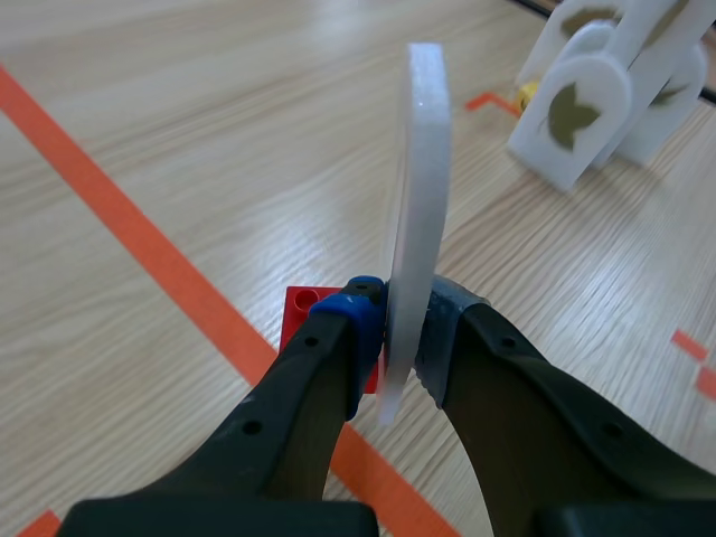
- measured depth of the white leaf tile @ (x=424, y=168) (cm): 9.8
- direct distance point (x=134, y=346)–the white leaf tile @ (x=424, y=168) (cm): 16.5
- camera range to point (x=695, y=139) (cm): 42.1
- depth at point (x=134, y=346) (cm): 19.9
- point (x=47, y=322) distance to camera (cm): 19.8
- farther object (point (x=401, y=516) | point (x=681, y=166)): point (x=681, y=166)
- estimated depth of point (x=237, y=194) (cm): 26.8
- point (x=37, y=392) depth (from camera) (cm): 18.0
